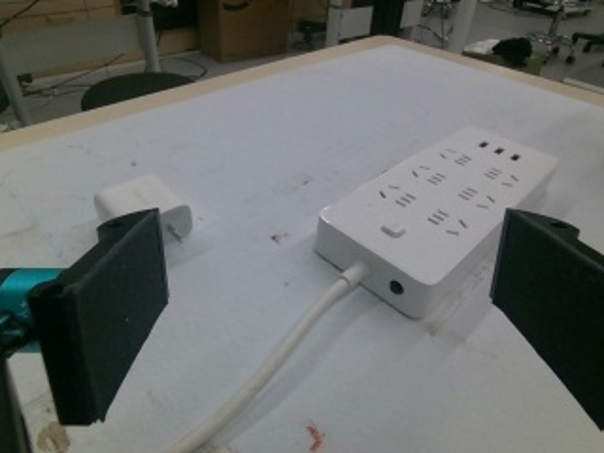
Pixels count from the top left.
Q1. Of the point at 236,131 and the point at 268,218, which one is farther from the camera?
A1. The point at 236,131

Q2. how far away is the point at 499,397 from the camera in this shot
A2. 0.206 m

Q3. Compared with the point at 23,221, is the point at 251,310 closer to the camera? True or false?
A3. True

